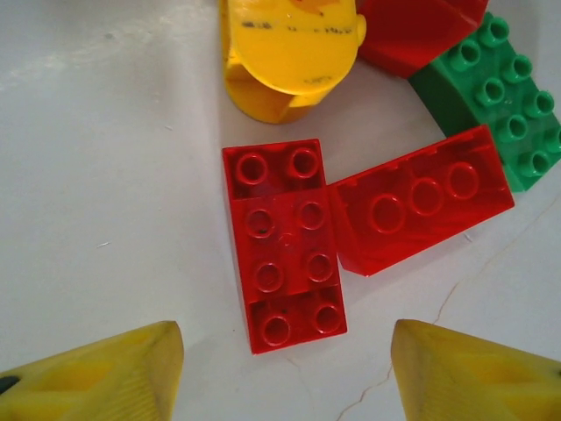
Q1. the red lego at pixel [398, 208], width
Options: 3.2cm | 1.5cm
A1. 3.2cm

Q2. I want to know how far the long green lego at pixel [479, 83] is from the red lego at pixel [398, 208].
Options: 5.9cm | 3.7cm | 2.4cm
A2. 5.9cm

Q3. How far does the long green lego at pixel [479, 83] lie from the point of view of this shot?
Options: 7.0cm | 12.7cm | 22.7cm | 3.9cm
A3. 12.7cm

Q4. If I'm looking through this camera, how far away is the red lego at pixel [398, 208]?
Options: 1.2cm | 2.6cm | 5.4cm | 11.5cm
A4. 11.5cm

